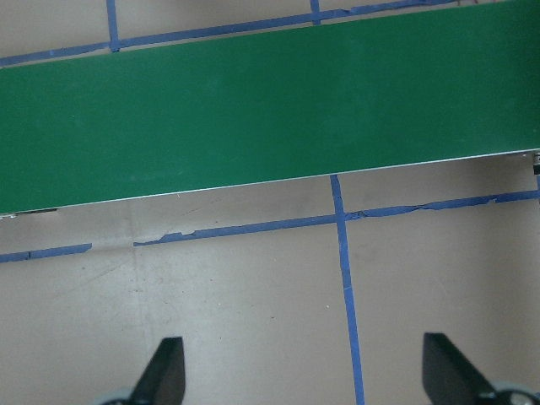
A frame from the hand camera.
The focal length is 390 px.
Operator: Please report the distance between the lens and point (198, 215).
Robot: 47.4 centimetres
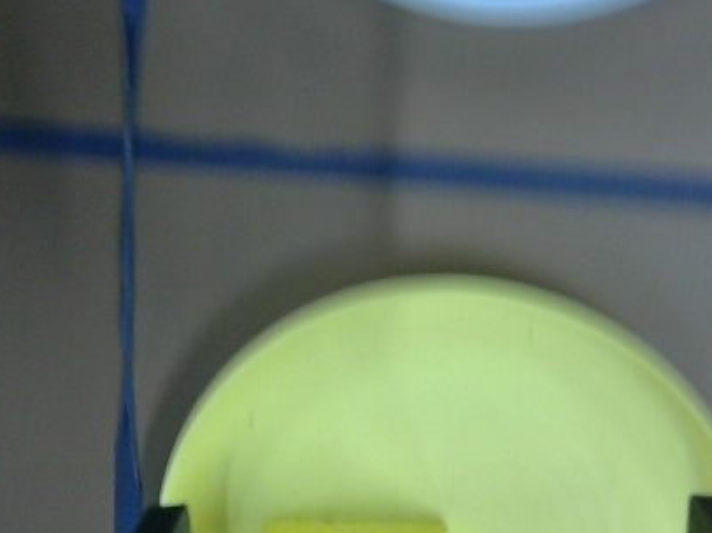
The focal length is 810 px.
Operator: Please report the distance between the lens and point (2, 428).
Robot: 30.4 centimetres
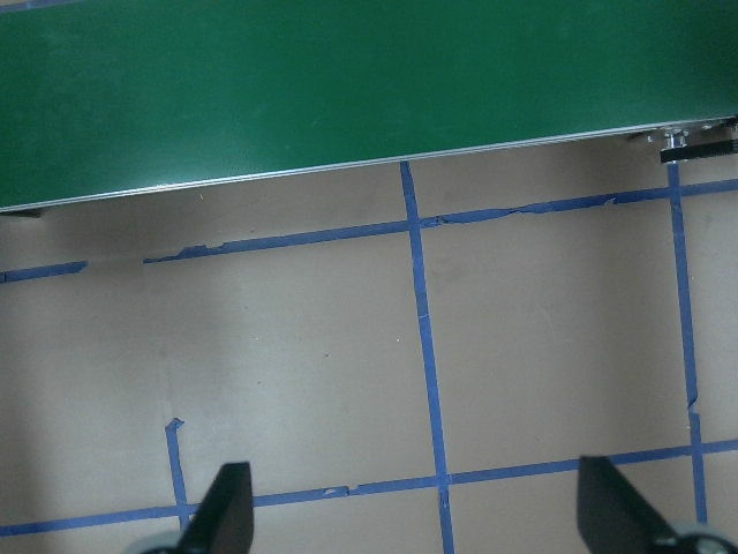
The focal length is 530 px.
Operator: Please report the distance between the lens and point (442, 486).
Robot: 50.5 centimetres
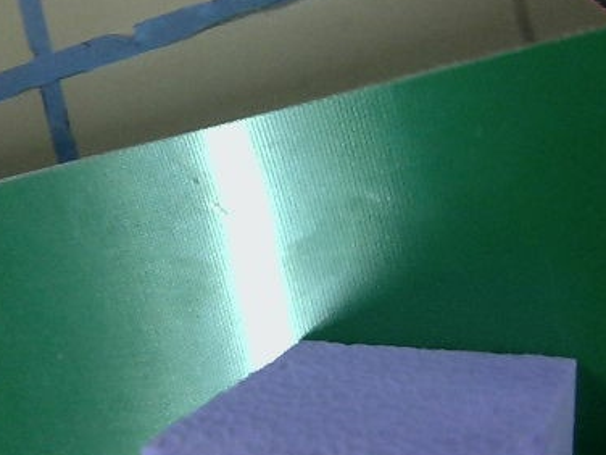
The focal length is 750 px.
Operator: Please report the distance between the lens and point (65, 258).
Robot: 19.6 centimetres
